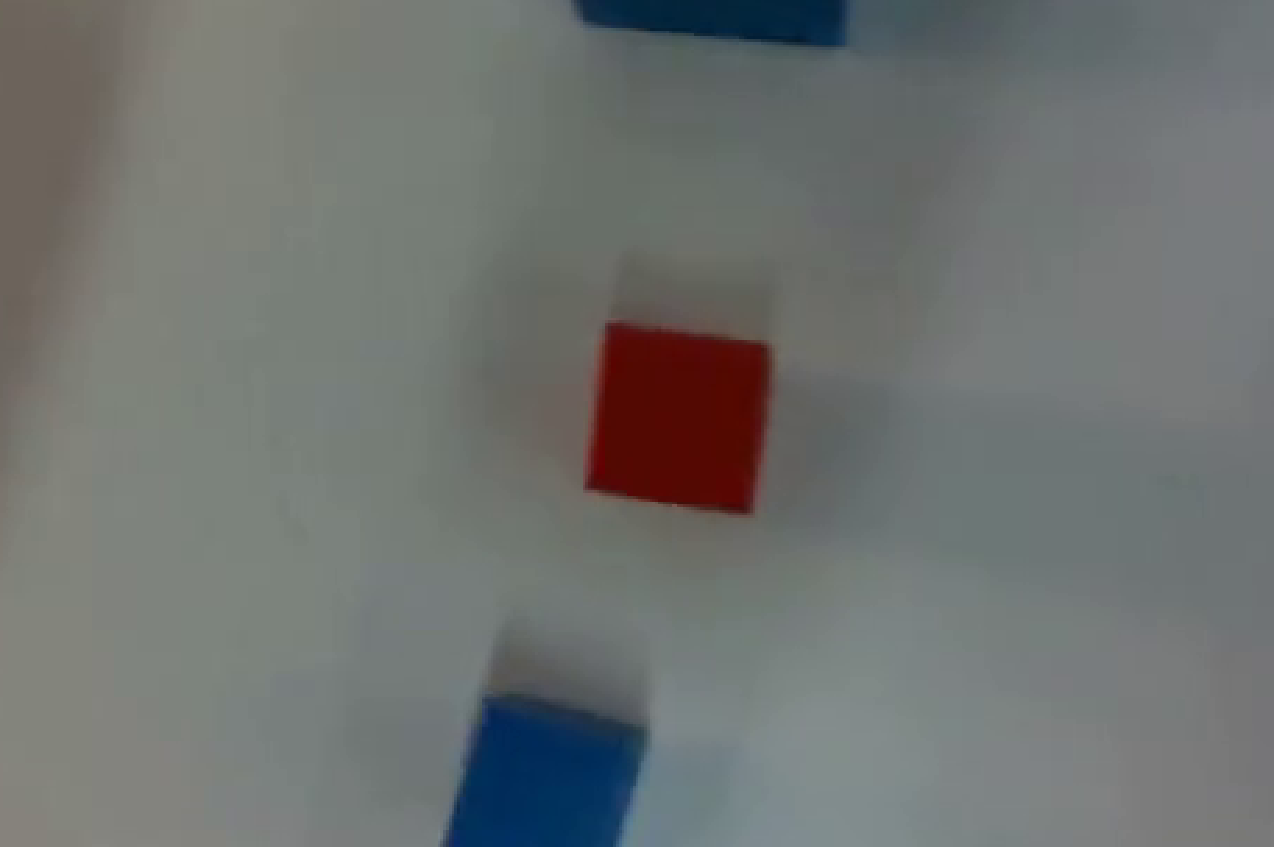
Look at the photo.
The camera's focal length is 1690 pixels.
I'm curious how wide the red block at (681, 394) is. Report lengths in cm.
3.1 cm
